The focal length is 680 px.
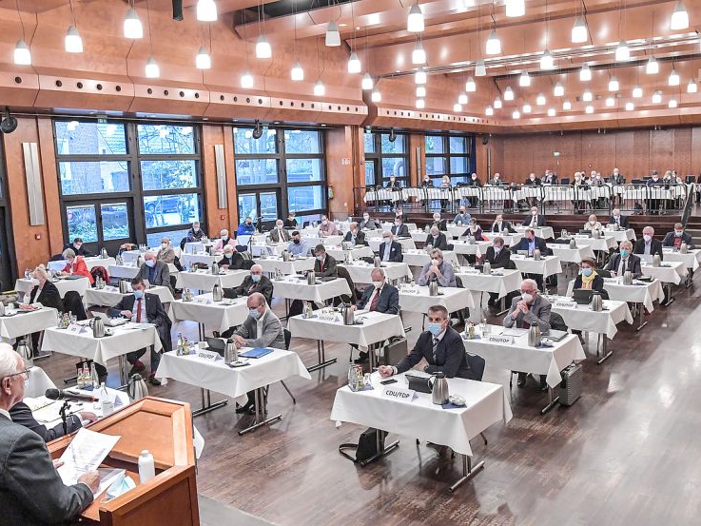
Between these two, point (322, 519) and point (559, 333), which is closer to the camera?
point (322, 519)

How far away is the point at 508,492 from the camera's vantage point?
543cm

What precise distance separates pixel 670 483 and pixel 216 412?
4643 mm

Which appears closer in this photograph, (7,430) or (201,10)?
(7,430)

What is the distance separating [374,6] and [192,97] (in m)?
5.56

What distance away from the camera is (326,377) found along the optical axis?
8692 mm

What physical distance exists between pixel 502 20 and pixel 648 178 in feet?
41.2

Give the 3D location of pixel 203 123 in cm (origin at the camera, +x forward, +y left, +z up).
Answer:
(1942, 416, 396)

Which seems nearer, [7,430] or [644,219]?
[7,430]

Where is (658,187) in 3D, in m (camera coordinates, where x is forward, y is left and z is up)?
(19.89, -9.26, 2.26)

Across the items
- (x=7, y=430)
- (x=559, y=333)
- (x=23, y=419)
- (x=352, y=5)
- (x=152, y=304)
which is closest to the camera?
(x=7, y=430)

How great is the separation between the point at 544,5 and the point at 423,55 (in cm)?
521

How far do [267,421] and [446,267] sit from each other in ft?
15.5

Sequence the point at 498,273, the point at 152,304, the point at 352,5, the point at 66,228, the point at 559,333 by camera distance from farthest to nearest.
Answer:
the point at 66,228, the point at 352,5, the point at 498,273, the point at 152,304, the point at 559,333

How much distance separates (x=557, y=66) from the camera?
23308 millimetres

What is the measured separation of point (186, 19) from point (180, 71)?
4.13ft

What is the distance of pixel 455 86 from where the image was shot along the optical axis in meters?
27.2

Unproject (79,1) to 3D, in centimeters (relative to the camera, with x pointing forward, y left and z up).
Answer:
(1433, 560, 542)

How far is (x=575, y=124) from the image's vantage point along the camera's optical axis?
30808mm

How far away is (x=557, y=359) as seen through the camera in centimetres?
698

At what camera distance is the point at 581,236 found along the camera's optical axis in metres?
16.2

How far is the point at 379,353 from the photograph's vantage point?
28.0ft

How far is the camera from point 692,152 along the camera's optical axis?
1174 inches
